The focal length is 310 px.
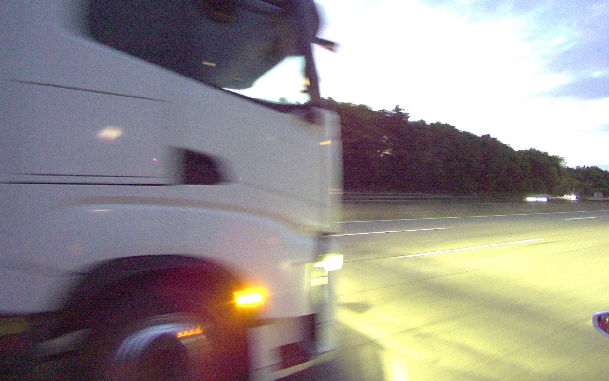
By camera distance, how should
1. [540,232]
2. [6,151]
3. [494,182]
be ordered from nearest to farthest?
[6,151], [540,232], [494,182]

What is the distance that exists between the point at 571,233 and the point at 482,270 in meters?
9.65

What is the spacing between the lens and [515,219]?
749 inches

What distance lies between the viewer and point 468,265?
6.63 meters

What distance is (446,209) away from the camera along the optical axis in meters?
20.7

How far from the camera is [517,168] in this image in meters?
73.2

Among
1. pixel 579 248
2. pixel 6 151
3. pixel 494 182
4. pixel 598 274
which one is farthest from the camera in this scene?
pixel 494 182

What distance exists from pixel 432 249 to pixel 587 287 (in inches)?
138

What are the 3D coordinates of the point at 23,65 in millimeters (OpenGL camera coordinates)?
(-1354, 583, -1491)

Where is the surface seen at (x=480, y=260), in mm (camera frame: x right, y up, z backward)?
(3990, -1502, -7186)

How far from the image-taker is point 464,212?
21.5 meters

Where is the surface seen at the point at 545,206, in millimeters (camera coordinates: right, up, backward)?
(21653, -1224, -28291)

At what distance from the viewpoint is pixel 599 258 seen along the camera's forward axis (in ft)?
24.9

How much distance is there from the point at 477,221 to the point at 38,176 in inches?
746

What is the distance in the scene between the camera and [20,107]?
4.92 feet

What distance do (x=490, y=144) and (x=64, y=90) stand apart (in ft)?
260

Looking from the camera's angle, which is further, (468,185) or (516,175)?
(516,175)

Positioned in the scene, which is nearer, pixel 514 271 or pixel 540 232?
pixel 514 271

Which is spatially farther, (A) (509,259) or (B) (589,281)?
(A) (509,259)

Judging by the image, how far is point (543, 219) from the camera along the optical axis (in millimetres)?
18827

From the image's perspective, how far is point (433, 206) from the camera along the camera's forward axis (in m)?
20.0

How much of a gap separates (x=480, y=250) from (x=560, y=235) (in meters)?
5.98

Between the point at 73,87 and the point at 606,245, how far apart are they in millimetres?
13317
